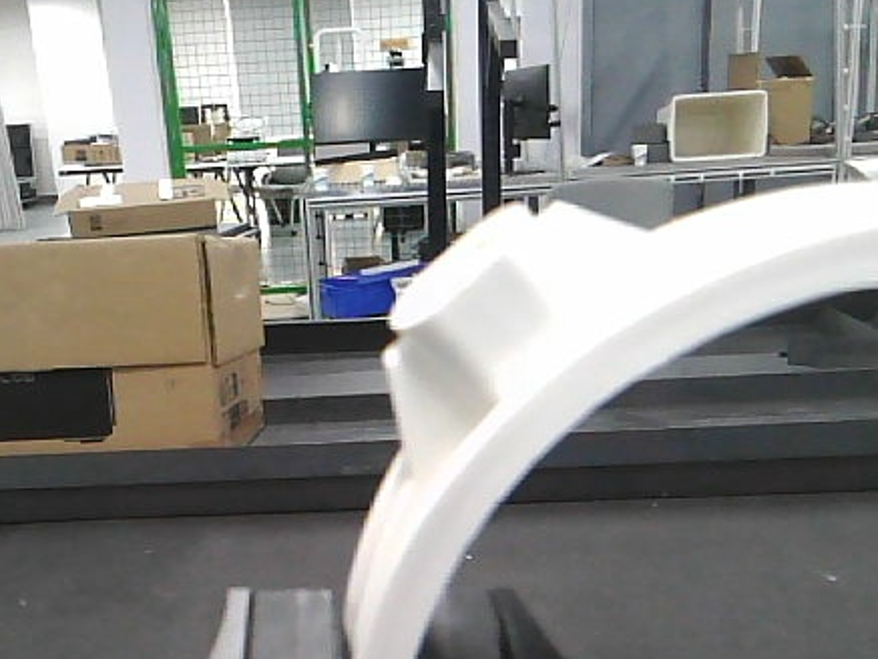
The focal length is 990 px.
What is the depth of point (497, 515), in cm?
99.6
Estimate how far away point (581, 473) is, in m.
1.013
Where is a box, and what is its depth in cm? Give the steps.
Location: (113, 344)
Edges: (10, 246), (21, 453)
Size in pixels = √((21 − 10)² + (453 − 246)²) = 207 px
Actual size ≈ 22.0 cm
Depth = focal length × actual size / size in pixels = 990 × 22.0 / 207 = 105.2 cm
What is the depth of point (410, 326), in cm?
8.8
